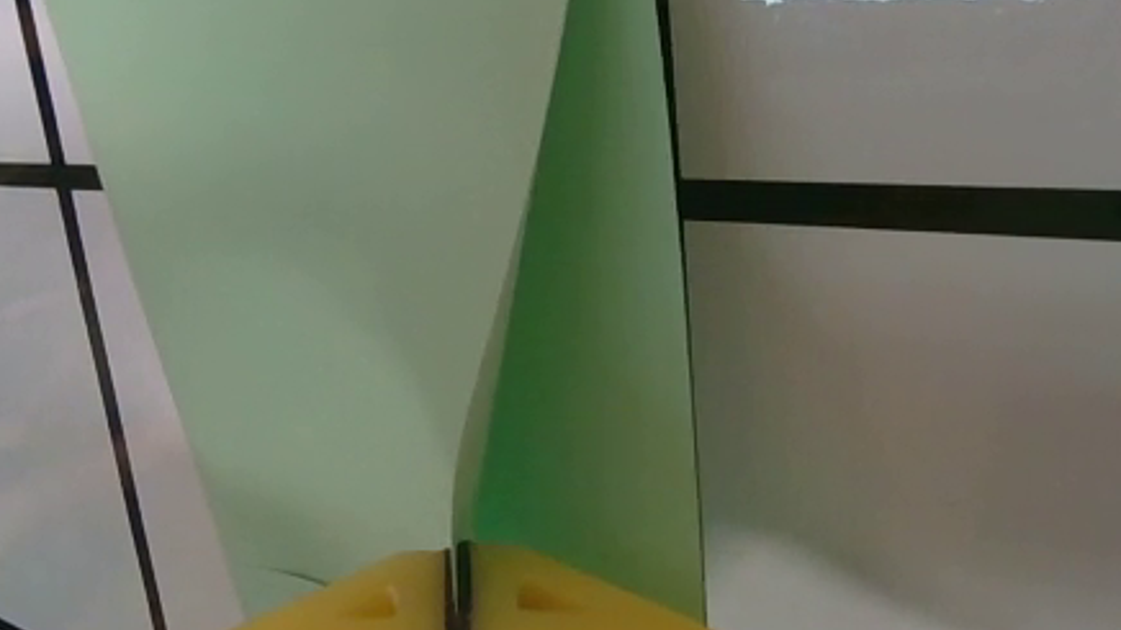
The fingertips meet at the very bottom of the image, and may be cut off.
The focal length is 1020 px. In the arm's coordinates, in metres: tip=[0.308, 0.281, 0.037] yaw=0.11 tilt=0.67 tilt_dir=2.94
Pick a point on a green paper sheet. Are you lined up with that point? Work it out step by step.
Green paper sheet: at (587, 479)
Where the gripper would land, going straight down: (585, 498)
Gap right in the picture ≈ 0.000 m
Gap up in the picture ≈ 0.002 m
Picture right, in the arm's axes = (cos(yaw), sin(yaw)) = (cos(0.11), sin(0.11)) = (0.994, 0.110)
Picture up, in the arm's axes = (-sin(yaw), cos(yaw)) = (-0.110, 0.994)
Move = gap right × picture right + gap up × picture up = 0.000 × (0.994, 0.110) + 0.002 × (-0.110, 0.994) = (0.000, 0.002) m
Target = tip + move = (0.308, 0.281) + (0.000, 0.002) = (0.308, 0.283) m
Distance to move = √(0.000² + 0.002²) = 0.002 m
Lined up (within 0.02 m)? 0.002 < 0.02, so yes
